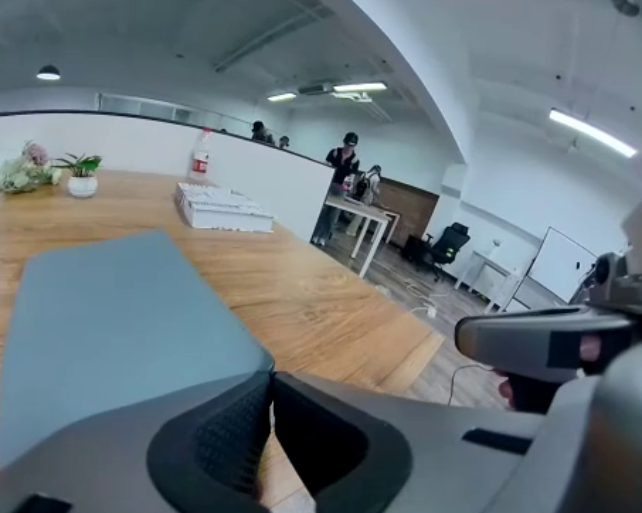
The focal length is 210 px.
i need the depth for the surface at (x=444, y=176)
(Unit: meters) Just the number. 3.960
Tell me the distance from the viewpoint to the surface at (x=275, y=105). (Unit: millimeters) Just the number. 4952
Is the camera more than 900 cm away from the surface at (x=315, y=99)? nope
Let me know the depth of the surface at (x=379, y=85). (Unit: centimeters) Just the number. 345.7
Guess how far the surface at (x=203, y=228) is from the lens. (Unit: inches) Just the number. 12.6
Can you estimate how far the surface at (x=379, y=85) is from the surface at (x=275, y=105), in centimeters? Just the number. 280.9
